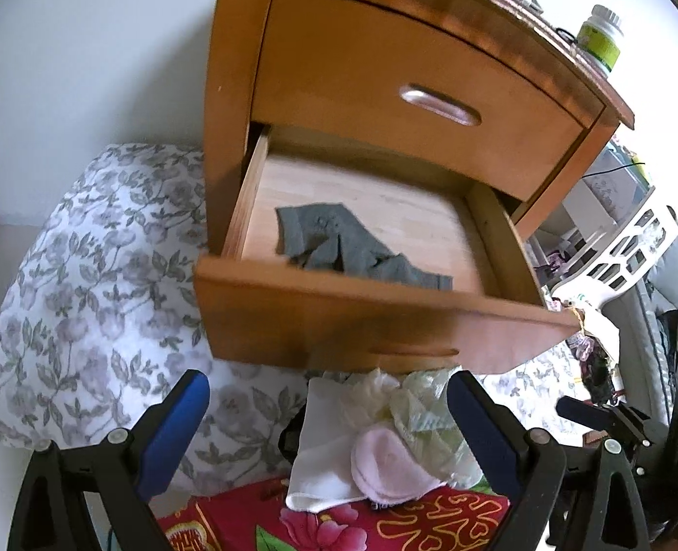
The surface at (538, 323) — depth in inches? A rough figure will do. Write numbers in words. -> nine inches
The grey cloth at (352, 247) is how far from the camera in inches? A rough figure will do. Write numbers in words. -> twelve inches
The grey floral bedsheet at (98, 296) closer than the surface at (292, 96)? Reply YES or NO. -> NO
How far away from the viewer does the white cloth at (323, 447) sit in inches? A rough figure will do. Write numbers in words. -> nine inches
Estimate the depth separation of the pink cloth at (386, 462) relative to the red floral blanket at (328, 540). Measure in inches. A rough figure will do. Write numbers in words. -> two inches
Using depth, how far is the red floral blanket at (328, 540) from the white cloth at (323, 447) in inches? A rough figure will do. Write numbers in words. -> four inches
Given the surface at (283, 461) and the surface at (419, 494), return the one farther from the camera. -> the surface at (283, 461)
